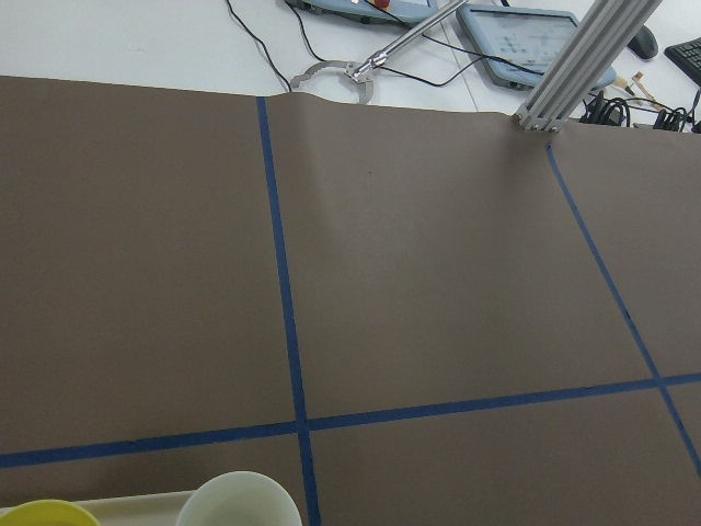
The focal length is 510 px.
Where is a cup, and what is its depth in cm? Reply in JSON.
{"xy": [239, 498], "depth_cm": 37.4}
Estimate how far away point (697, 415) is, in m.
0.548
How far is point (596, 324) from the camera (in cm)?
57.6
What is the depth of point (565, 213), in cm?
65.9
